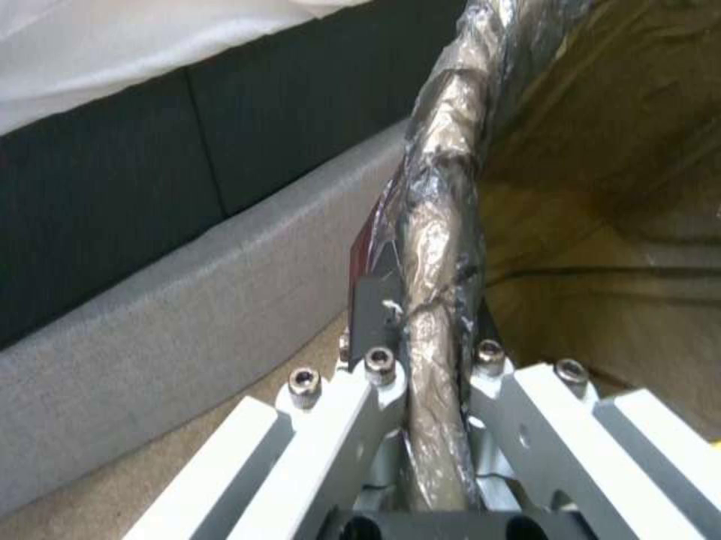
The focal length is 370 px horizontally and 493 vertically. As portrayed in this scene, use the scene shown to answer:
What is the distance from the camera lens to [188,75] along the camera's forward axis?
1.052 ft

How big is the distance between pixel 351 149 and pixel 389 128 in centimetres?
7.1

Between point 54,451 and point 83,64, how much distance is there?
1.057 ft

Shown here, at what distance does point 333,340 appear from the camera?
54.8 centimetres

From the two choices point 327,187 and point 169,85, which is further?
point 327,187

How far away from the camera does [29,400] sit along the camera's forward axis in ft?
1.135

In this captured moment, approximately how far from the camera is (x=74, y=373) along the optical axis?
0.358m

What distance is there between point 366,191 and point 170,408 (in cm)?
32.8

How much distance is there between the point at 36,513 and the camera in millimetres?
411

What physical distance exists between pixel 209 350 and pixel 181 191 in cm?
15.3

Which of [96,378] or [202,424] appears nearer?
[96,378]

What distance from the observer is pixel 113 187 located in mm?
317

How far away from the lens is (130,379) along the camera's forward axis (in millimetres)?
396

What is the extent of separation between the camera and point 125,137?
30.7 cm

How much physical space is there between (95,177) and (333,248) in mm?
275

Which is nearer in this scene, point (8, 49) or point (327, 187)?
point (8, 49)

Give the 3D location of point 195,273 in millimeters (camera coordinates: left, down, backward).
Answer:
(174, -1, -385)

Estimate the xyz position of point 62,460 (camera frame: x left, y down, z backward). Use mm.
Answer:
(334, 157, -404)

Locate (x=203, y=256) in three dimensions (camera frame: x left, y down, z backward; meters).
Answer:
(0.169, -0.014, -0.391)

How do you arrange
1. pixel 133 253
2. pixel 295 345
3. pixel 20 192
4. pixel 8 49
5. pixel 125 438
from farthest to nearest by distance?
pixel 295 345
pixel 125 438
pixel 133 253
pixel 20 192
pixel 8 49

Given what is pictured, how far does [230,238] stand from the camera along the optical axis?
40.6cm

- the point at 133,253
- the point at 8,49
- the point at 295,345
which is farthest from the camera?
the point at 295,345

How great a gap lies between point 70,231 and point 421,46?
1.441 ft
